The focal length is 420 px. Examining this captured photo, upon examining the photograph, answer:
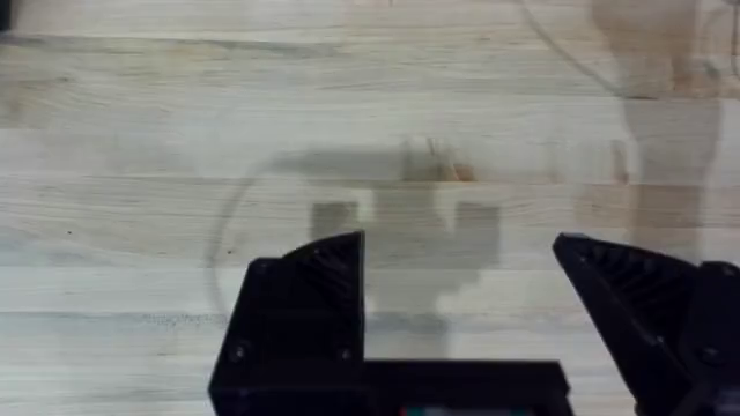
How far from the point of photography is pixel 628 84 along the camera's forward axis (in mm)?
444

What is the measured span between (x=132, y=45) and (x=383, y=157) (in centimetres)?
28.0

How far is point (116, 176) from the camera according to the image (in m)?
0.431

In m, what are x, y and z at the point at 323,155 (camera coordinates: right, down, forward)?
(-0.045, -0.059, 0.436)

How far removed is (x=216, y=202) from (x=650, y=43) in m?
0.484

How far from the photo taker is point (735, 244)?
1.480 feet

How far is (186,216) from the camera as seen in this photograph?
1.424 feet

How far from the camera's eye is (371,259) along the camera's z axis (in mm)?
440

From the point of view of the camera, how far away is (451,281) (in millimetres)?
444

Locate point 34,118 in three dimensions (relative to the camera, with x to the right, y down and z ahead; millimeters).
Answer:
(-338, -95, 427)

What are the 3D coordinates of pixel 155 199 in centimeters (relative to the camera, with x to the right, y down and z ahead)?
(-21.7, -1.3, 43.3)

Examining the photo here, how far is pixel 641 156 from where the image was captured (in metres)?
0.446

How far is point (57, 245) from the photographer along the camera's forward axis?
0.431 m

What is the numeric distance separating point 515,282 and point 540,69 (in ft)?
0.738

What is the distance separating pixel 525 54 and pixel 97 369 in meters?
0.552

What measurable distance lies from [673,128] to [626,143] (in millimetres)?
54

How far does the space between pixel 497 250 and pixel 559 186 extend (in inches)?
3.67

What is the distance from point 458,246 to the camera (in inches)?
17.43
